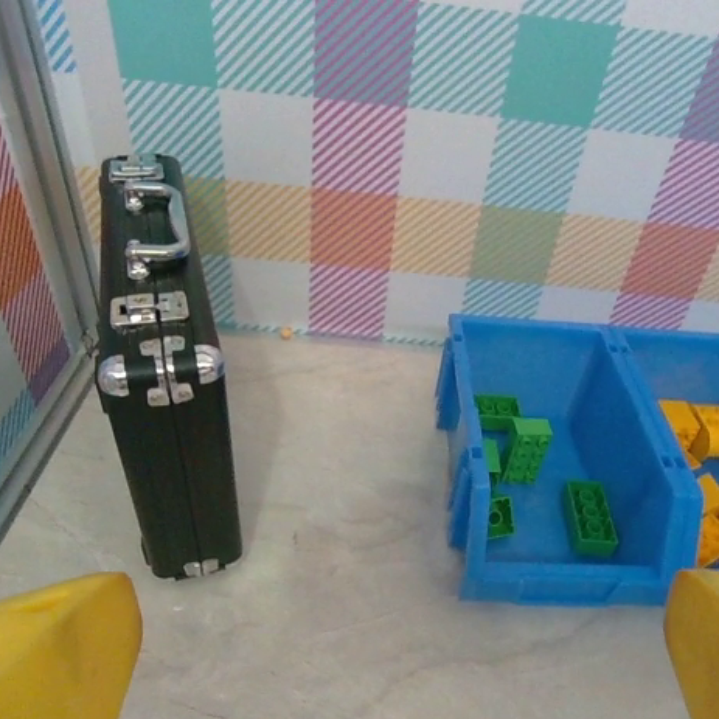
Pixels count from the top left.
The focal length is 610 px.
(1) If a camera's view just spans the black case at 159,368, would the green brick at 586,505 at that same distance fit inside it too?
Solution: yes
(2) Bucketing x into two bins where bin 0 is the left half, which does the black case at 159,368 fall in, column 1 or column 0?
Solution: column 0
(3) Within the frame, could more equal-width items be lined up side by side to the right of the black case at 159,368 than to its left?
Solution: yes
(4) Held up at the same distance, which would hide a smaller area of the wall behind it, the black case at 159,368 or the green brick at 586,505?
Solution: the green brick
